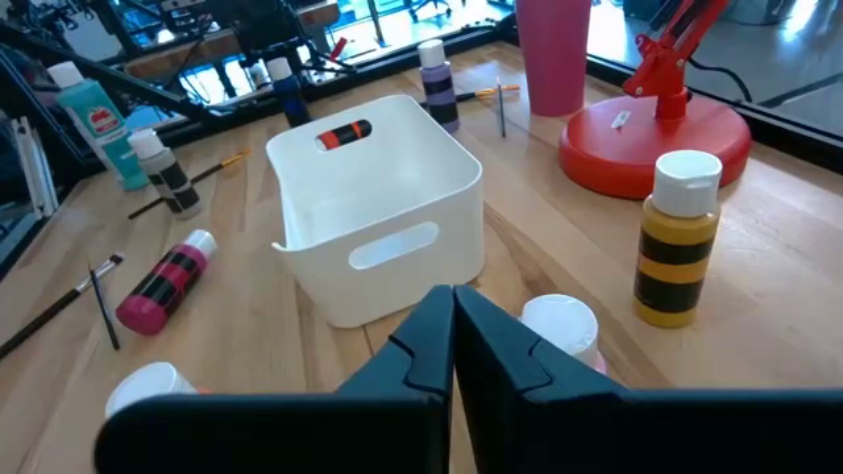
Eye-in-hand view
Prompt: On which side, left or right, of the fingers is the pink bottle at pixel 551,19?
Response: right

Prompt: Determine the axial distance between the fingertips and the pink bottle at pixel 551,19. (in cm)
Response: Looks like 36.9 centimeters.

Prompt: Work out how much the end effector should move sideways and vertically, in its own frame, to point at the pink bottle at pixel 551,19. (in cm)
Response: Shift 11.8 centimeters right and 10.5 centimeters up.

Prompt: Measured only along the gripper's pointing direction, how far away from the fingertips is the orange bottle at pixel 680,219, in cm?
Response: Close to 9.5 centimeters.

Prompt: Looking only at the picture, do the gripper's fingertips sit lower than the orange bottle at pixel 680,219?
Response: Yep.

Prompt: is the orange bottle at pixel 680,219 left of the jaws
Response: nope

